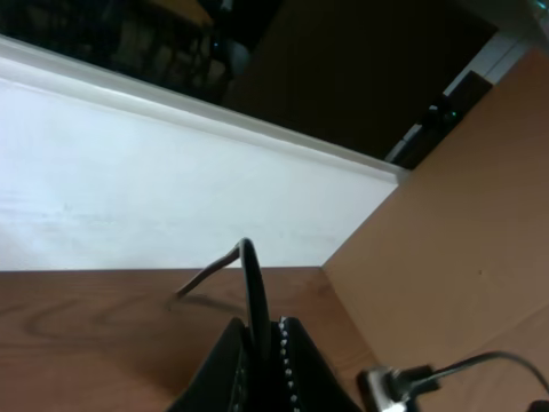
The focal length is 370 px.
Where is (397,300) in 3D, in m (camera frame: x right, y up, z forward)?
(0.323, -0.249, 0.986)

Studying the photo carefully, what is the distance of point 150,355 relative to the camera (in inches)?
25.54

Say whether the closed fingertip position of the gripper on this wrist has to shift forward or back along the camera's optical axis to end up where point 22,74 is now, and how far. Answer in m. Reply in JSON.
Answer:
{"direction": "forward", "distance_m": 0.314}

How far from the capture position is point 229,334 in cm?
8.1

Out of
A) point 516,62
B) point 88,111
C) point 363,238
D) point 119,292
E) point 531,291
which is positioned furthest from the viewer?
point 363,238

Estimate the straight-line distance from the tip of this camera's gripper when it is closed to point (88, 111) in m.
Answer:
0.471

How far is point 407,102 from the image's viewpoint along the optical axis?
96.3 centimetres

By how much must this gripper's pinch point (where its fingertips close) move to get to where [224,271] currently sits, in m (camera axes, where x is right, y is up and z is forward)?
(-0.119, -0.128, 0.817)

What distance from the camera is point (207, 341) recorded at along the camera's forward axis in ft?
2.423

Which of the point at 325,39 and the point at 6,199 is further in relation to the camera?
the point at 325,39

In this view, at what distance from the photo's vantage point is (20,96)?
1.377 feet

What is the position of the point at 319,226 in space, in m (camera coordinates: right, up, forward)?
(0.117, -0.052, 0.980)

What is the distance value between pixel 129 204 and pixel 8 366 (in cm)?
28.9

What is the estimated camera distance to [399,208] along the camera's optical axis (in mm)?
1015

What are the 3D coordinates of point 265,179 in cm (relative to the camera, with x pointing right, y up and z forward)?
(-1.8, 5.3, 73.7)

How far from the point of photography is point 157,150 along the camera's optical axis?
565mm

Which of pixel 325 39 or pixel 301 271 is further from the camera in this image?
pixel 301 271

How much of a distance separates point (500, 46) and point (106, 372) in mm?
1118

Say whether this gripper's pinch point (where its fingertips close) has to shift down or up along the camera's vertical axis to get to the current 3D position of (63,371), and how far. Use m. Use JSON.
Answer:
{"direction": "down", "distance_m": 0.217}

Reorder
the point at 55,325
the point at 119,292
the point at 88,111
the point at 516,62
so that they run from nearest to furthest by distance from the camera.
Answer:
1. the point at 88,111
2. the point at 55,325
3. the point at 119,292
4. the point at 516,62

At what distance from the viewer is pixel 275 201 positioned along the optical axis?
31.74 inches

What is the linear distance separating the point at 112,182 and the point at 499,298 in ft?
2.688

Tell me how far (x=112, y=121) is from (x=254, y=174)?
28.4cm

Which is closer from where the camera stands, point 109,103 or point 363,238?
point 109,103

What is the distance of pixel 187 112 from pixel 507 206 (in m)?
0.718

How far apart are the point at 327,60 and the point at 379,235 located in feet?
1.601

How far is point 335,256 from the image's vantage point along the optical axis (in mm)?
1150
